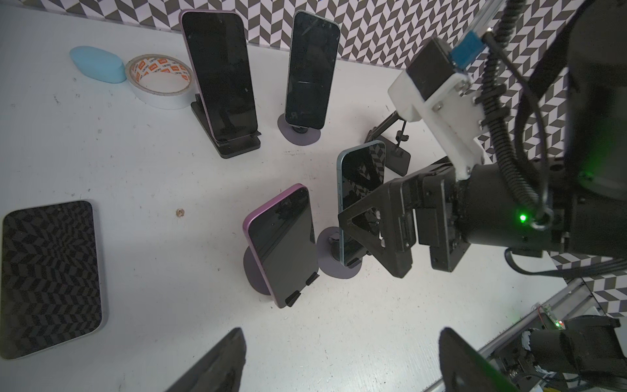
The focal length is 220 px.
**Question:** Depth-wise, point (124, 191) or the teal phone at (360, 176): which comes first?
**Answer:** The teal phone at (360, 176).

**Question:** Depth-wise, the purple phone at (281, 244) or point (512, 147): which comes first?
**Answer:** Point (512, 147).

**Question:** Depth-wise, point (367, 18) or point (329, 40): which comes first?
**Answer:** Point (329, 40).

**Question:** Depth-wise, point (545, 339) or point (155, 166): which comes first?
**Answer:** Point (155, 166).

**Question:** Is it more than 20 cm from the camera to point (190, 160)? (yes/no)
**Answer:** Yes.

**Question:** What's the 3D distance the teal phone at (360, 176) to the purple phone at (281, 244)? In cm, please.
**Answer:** Roughly 11.3 cm.

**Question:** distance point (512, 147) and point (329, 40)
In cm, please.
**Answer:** Roughly 30.9 cm.

